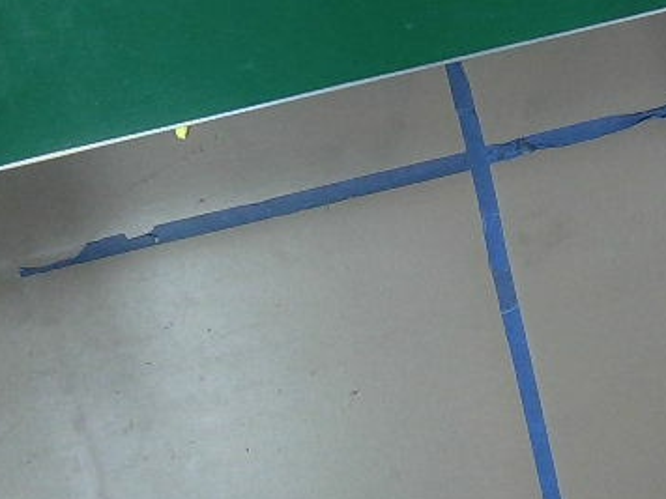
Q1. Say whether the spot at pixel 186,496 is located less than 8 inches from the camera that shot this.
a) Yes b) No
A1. b)

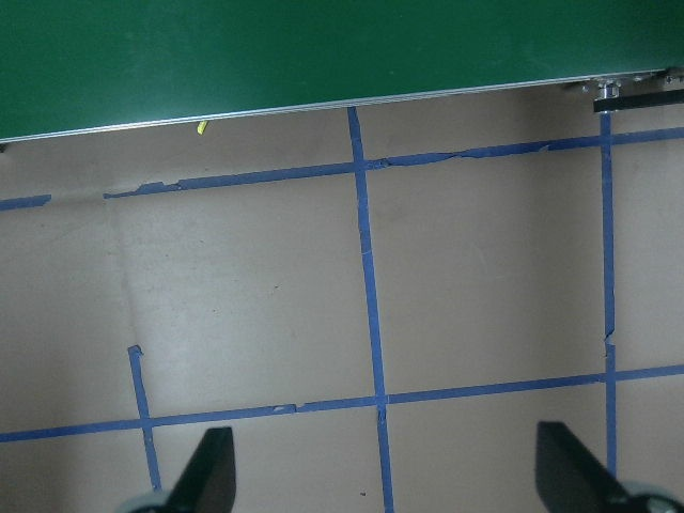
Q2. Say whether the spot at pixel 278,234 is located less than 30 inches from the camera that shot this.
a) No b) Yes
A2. b)

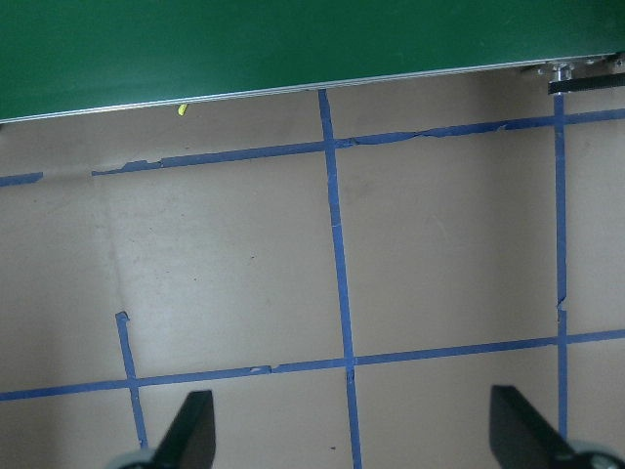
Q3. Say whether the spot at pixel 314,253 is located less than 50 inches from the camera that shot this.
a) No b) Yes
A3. b)

